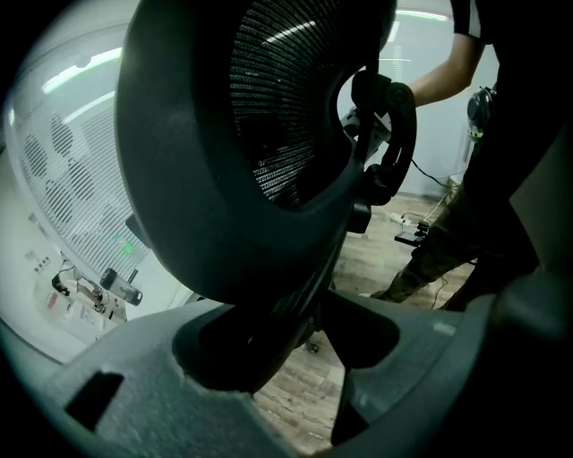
<question>distance from camera to the point at column 389, row 218?
(a) 427 cm (b) 763 cm (c) 134 cm (d) 239 cm</question>
<answer>(c)</answer>
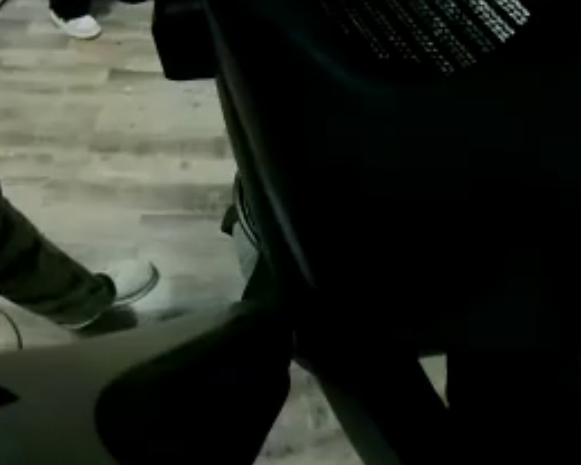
<question>distance from camera to the point at column 208, row 90?
(a) 224 cm (b) 129 cm (c) 389 cm</question>
<answer>(b)</answer>
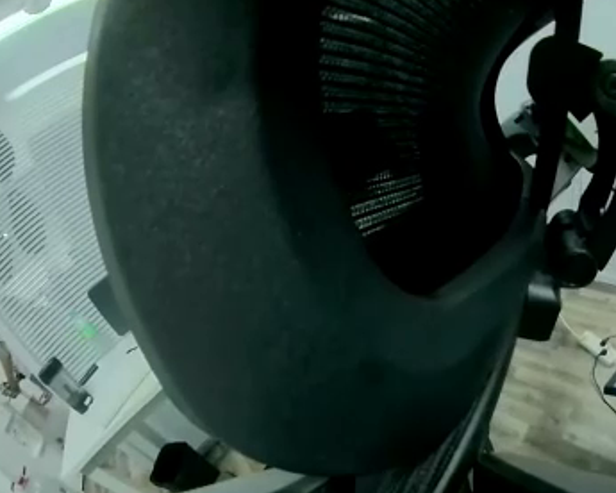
<question>distance from camera to the point at column 581, row 368?
(a) 70 cm (b) 186 cm (c) 114 cm (d) 303 cm</question>
<answer>(a)</answer>
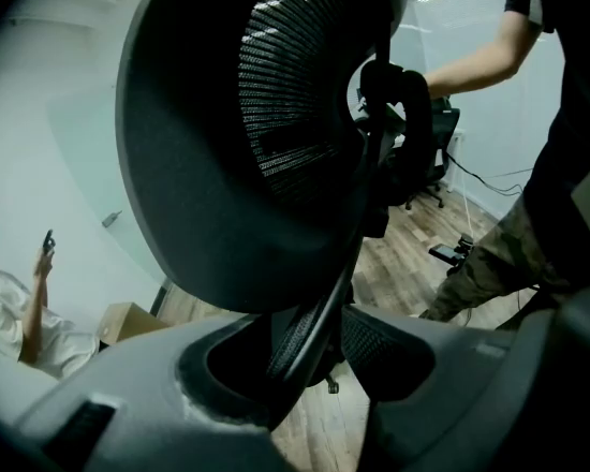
<question>distance from camera to the point at column 408, row 294?
(a) 93 cm (b) 47 cm (c) 66 cm (d) 132 cm</question>
<answer>(a)</answer>
